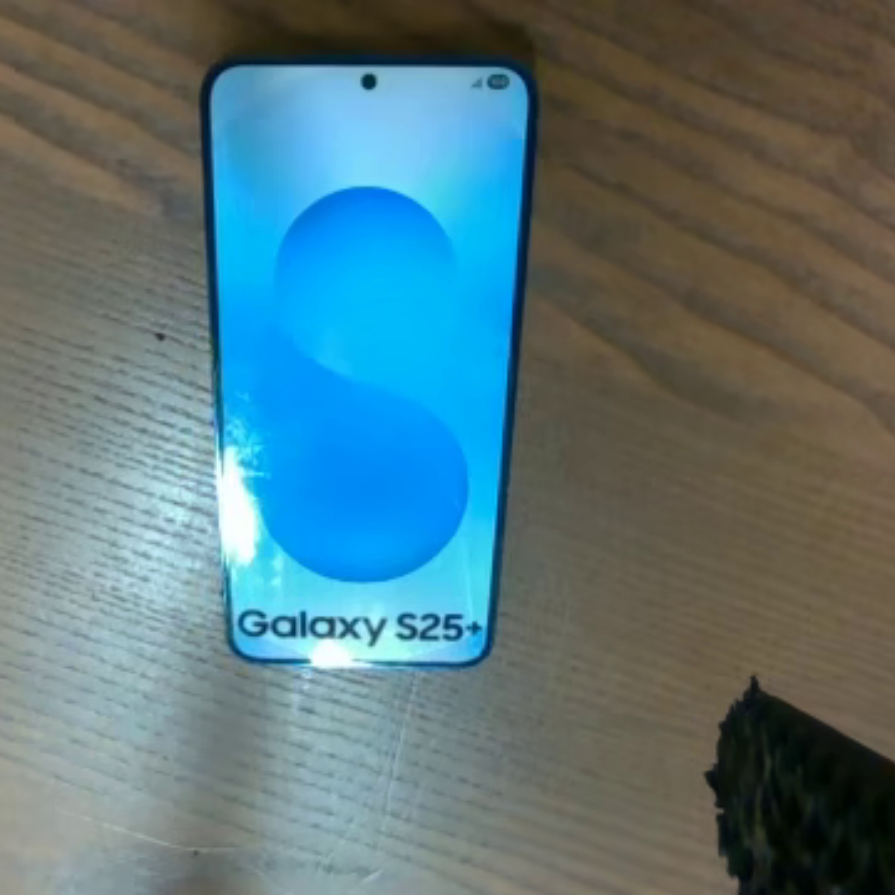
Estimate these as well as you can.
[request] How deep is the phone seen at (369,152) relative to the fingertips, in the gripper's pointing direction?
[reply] about 12.4cm
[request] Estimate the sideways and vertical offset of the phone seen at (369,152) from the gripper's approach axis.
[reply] 0.7cm right, then 5.2cm up
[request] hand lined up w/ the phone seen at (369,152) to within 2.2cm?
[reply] nope
